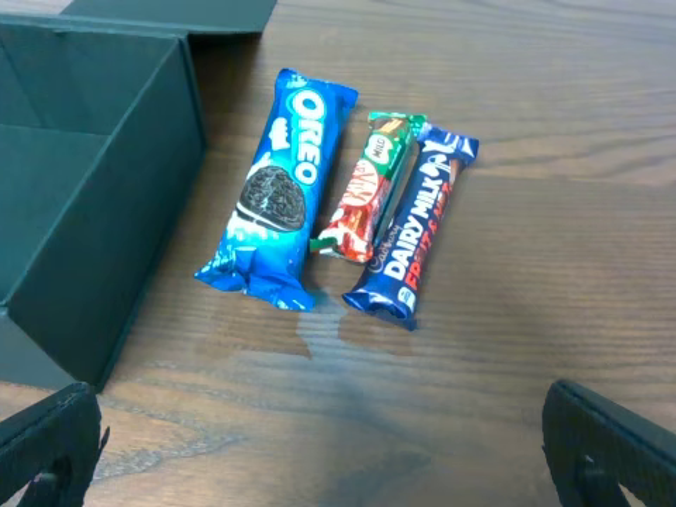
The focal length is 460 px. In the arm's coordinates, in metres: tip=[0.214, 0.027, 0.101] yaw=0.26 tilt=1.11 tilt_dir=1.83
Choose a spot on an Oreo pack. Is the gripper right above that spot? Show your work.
Oreo pack: at (254, 266)
Going straight down, the gripper lands: below the picture
Offset right in the picture ≈ -0.028 m
Offset up in the picture ≈ 0.096 m
Picture right, in the arm's axes = (cos(yaw), sin(yaw)) = (cos(0.26), sin(0.26)) = (0.966, 0.257)
Picture up, in the arm's axes = (-sin(yaw), cos(yaw)) = (-0.257, 0.966)
Move = offset right × picture right + offset up × picture up = -0.028 × (0.966, 0.257) + 0.096 × (-0.257, 0.966) = (-0.052, 0.086) m
Target = tip + move = (0.214, 0.027) + (-0.052, 0.086) = (0.162, 0.113) m
Length of the move = √((-0.052)² + 0.086²) = 0.100 m
Lined up (within 0.02 m)? 0.100 ≥ 0.02, so no
